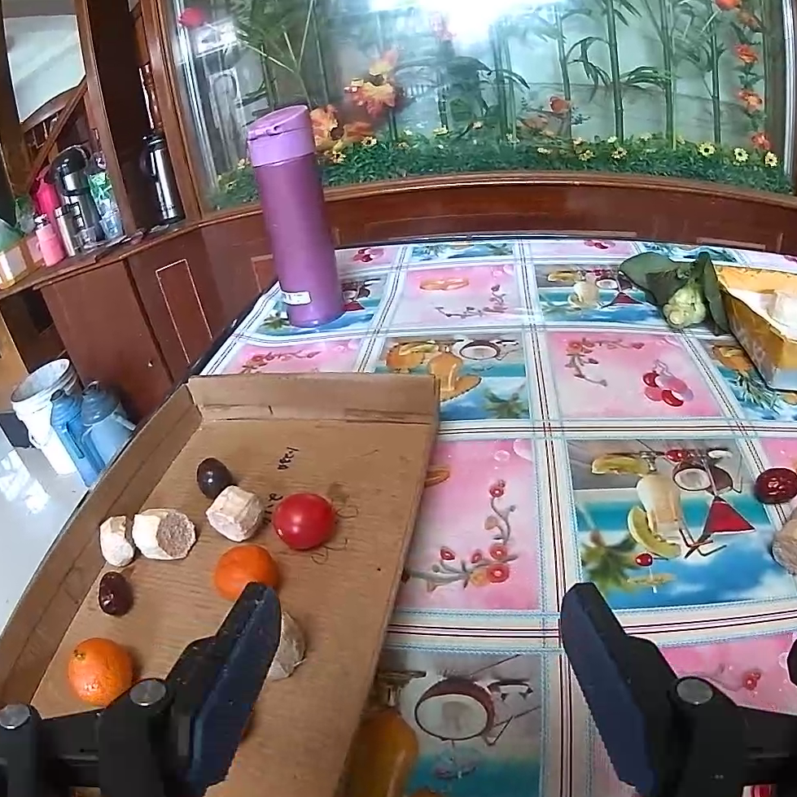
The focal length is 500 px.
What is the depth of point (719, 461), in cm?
28.5
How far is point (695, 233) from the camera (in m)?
1.129
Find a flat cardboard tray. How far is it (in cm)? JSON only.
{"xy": [375, 496], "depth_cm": 29.5}
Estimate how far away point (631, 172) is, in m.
1.091
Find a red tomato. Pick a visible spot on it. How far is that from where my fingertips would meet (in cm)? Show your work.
Where the fingertips would meet: at (420, 587), depth: about 13.1 cm
Red tomato: at (304, 520), depth: about 25.4 cm
Ahead = object depth - fingertip depth = 25.4 - 13.1 = 12.3 cm
Right of the fingertips: about -6.0 cm
Down from the fingertips: about -0.2 cm
Straight-line distance = sqrt(ahead^2 + right^2 + down^2) = sqrt(12.3^2 + (-6.0)^2 + (-0.2)^2) = 13.7 cm
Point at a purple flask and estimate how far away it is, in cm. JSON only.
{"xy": [298, 216], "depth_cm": 42.4}
